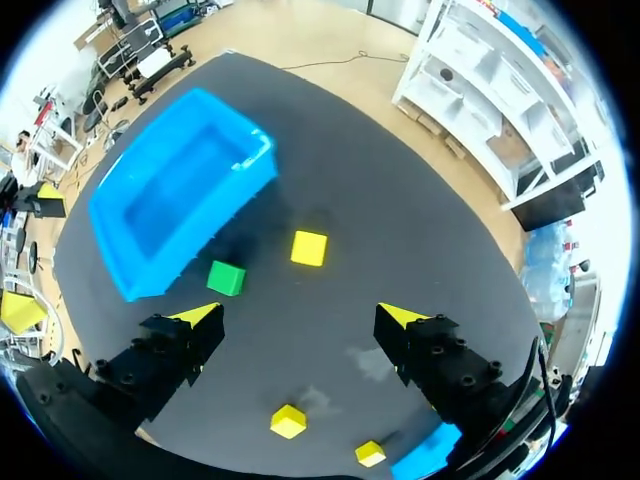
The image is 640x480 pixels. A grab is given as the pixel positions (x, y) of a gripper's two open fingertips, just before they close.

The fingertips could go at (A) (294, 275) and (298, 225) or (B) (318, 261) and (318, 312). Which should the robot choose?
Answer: A

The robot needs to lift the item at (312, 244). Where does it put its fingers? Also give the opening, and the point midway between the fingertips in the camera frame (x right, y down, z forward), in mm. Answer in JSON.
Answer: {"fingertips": [[284, 246], [332, 255]], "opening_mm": 52, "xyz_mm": [1, 18, 225]}

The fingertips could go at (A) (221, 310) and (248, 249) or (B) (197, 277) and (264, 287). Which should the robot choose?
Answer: A

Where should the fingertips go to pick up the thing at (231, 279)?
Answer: [[219, 295], [239, 259]]

